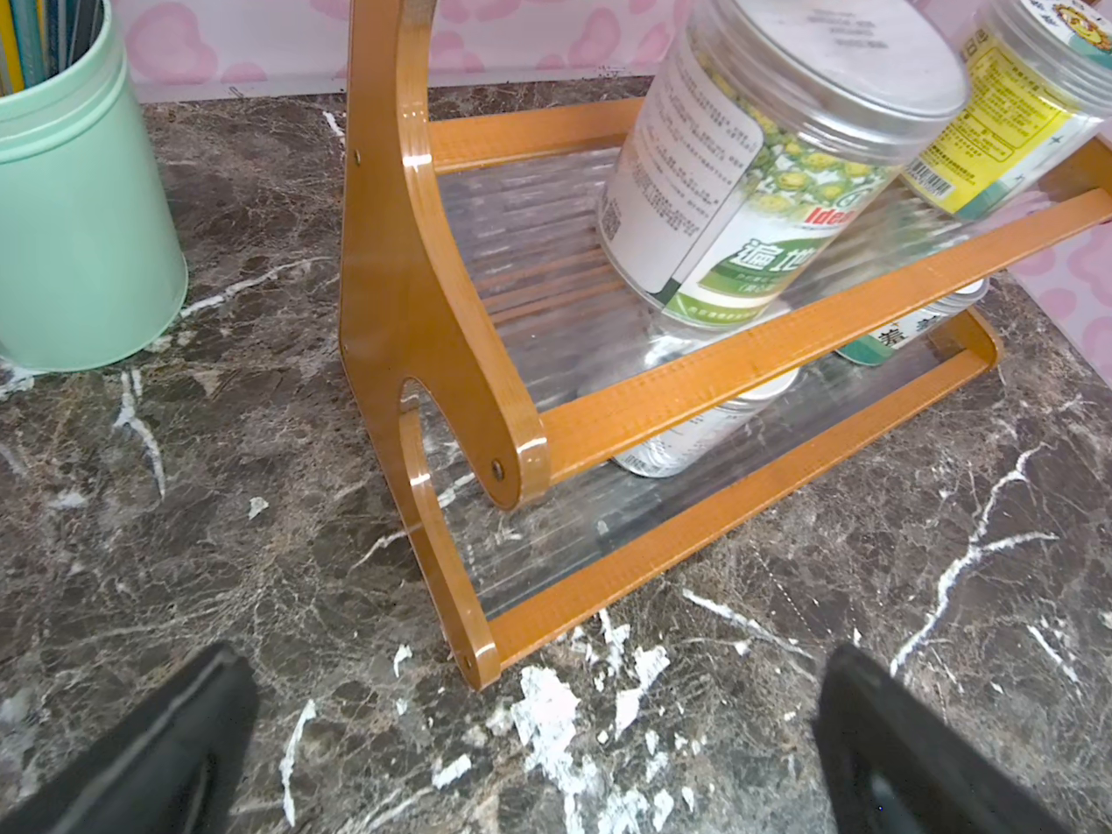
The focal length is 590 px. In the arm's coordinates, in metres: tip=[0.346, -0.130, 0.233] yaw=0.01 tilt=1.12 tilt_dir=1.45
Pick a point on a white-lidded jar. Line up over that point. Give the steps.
White-lidded jar: pixel (809, 84)
Spot straight below the gripper: (406, 756)
Offset right in the image ≈ 0.066 m
Offset up in the image ≈ 0.126 m
Image right, in the arm's axes = (cos(yaw), sin(yaw)) = (cos(0.01), sin(0.01)) = (1.000, 0.010)
Image up, in the arm's axes = (-sin(yaw), cos(yaw)) = (-0.010, 1.000)
Move = offset right × image right + offset up × image up = 0.066 × (1.000, 0.010) + 0.126 × (-0.010, 1.000) = (0.065, 0.127) m
Target = tip + move = (0.346, -0.130) + (0.065, 0.127) = (0.411, -0.003) m
Distance to move = √(0.065² + 0.127²) = 0.143 m
Already lined up (within 0.02 m)? 0.143 ≥ 0.02, so no
